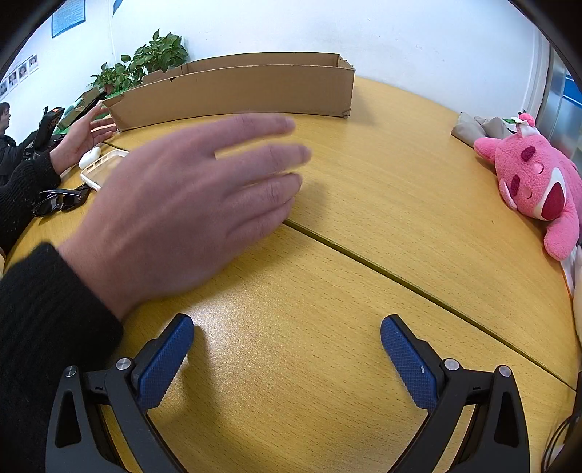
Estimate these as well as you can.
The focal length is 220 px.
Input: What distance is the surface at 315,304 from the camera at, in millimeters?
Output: 140
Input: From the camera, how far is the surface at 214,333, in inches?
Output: 5.0
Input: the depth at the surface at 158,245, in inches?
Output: 4.4
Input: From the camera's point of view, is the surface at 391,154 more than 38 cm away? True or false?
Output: False
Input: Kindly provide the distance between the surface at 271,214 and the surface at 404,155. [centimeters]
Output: 22.6
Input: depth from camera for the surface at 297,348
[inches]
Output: 4.8
